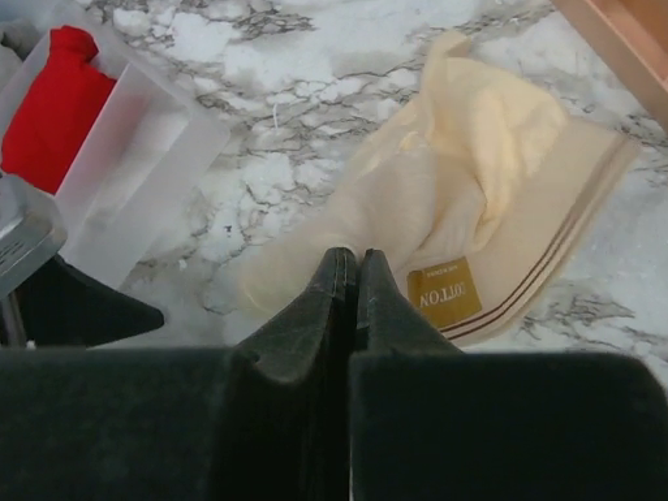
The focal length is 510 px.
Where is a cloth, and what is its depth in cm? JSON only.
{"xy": [63, 102], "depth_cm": 37.1}
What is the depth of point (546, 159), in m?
0.303
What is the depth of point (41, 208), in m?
0.220
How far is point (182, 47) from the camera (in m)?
0.421
